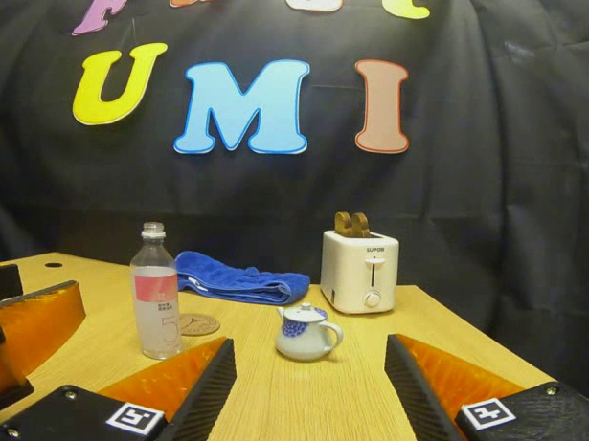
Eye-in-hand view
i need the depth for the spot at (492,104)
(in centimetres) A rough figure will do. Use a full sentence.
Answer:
The z-distance from the camera to the spot at (492,104) is 69 cm.
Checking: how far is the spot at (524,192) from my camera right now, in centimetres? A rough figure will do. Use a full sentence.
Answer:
The spot at (524,192) lies at roughly 59 cm from the camera.
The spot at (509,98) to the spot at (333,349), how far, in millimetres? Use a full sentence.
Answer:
The direct distance between the spot at (509,98) and the spot at (333,349) works out to 829 mm.
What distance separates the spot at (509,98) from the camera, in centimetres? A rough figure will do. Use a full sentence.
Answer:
From where the picture was taken, the spot at (509,98) is about 63 cm away.
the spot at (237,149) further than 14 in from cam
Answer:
Yes
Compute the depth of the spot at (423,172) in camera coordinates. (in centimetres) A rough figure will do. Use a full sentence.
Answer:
The spot at (423,172) has a depth from the camera of 80 cm.
